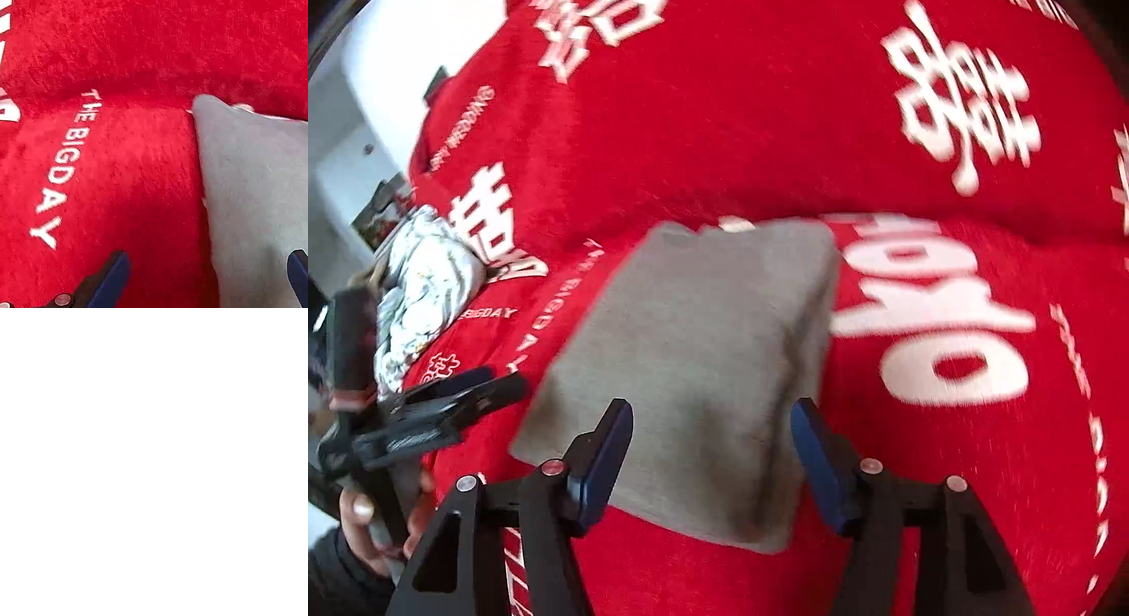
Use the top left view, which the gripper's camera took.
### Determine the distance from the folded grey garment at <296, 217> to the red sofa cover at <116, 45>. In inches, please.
Somewhere around 11.8 in.

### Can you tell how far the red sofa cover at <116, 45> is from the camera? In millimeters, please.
Maybe 297 mm.

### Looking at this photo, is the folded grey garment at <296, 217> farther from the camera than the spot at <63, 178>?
No

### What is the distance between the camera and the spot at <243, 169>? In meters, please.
Close to 0.197 m.

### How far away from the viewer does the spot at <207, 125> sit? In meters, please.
0.259 m or so.

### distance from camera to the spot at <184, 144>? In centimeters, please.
Depth: 29.2 cm.

